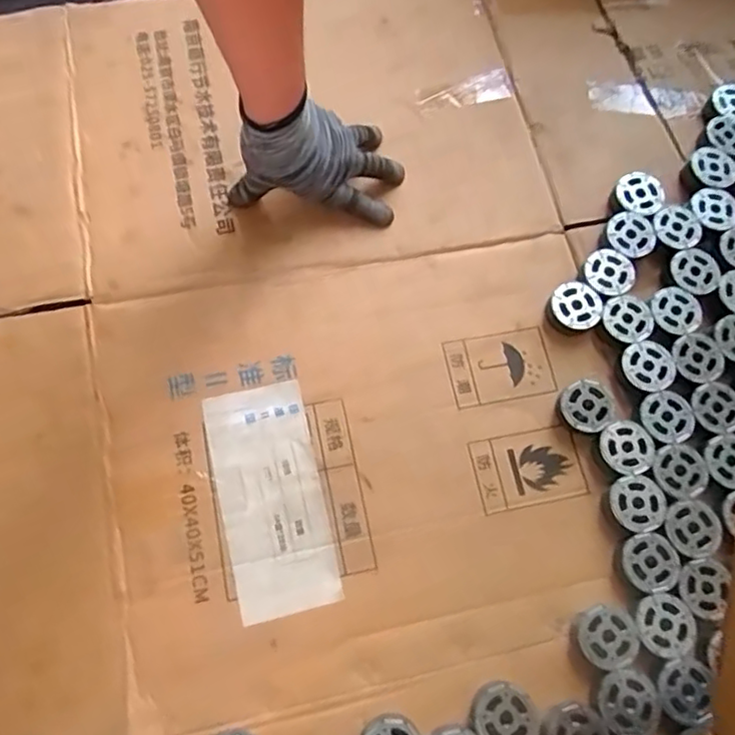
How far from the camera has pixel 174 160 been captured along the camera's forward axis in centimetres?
68.0

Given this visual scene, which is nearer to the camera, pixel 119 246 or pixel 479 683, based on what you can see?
pixel 479 683

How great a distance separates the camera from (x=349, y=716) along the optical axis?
0.51 meters

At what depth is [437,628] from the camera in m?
0.53

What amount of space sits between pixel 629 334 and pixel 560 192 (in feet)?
0.61

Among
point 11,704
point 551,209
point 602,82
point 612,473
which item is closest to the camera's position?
point 11,704

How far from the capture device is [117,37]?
73.7 centimetres

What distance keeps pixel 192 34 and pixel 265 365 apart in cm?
42.3

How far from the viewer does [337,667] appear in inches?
20.51

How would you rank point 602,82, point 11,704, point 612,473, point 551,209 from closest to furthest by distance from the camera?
point 11,704
point 612,473
point 551,209
point 602,82

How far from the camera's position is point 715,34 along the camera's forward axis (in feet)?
2.76

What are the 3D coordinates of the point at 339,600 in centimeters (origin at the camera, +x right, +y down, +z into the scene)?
(-2.4, 20.6, 54.1)

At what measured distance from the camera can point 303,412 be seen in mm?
594

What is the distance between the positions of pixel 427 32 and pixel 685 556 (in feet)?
2.20

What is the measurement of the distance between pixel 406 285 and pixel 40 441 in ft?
1.25

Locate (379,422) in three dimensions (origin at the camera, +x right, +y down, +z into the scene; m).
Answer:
(0.011, 0.054, 0.599)

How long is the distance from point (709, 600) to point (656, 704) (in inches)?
4.01

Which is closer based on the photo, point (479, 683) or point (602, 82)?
point (479, 683)

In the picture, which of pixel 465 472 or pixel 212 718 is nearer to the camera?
pixel 212 718

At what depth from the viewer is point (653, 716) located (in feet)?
1.65

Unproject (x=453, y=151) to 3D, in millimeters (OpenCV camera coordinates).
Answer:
(101, -255, 749)

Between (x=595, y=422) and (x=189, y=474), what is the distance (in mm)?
384

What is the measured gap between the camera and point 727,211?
68.4 centimetres
